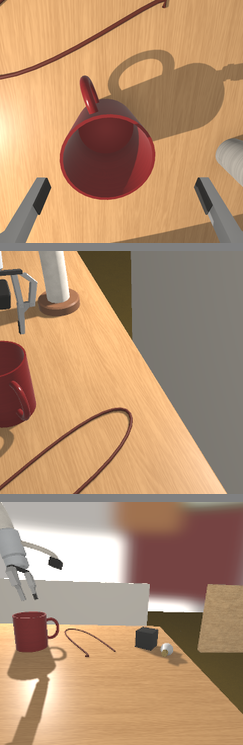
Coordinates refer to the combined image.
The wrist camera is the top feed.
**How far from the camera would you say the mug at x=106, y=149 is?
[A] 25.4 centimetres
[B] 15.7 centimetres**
[A]

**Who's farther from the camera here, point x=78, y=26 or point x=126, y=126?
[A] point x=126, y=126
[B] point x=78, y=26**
[A]

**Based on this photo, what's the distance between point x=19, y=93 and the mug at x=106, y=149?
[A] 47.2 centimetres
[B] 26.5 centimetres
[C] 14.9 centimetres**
[C]

